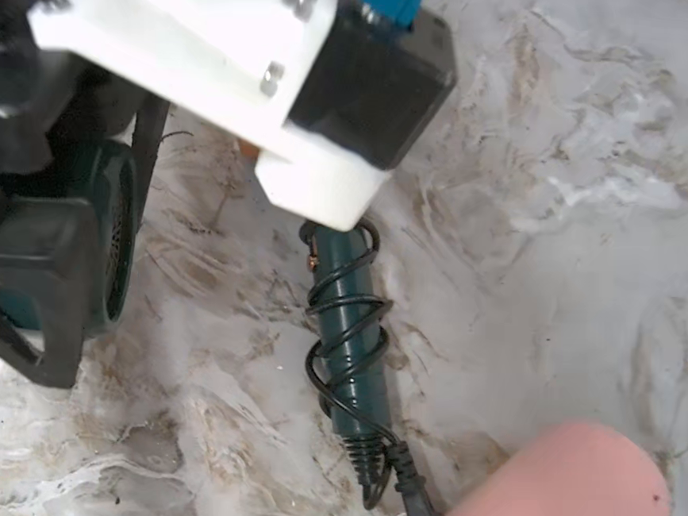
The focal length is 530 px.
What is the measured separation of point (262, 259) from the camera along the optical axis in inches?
13.43

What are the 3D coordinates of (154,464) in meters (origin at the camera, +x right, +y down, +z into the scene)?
(-0.109, 0.110, 0.281)

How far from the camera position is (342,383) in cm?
29.9

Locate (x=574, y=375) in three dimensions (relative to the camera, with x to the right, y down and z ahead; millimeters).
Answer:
(148, 77, 397)

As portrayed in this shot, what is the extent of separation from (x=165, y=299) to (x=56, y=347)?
0.548 feet

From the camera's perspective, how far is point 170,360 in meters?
0.30

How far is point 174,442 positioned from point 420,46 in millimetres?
239

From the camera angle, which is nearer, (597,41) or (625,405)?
(625,405)

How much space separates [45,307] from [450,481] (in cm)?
28.5

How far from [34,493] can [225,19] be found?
0.837ft

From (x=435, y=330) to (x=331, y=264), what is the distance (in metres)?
0.10

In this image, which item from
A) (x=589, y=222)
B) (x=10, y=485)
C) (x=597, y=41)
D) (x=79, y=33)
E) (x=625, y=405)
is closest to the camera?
(x=79, y=33)

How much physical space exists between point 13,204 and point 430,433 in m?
0.29

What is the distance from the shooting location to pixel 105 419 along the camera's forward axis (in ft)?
0.91

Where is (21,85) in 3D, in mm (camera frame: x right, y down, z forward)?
(-67, -34, 104)

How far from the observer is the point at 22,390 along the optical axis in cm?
26.5

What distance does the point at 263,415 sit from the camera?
0.31 metres

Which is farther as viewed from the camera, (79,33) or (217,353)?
(217,353)

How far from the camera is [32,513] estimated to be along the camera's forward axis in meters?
0.25

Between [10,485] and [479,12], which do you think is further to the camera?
[479,12]

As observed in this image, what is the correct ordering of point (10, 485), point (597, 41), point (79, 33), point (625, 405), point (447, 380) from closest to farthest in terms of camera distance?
point (79, 33), point (10, 485), point (447, 380), point (625, 405), point (597, 41)

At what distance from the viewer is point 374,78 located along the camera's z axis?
12.9cm

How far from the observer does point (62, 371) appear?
15.9 cm
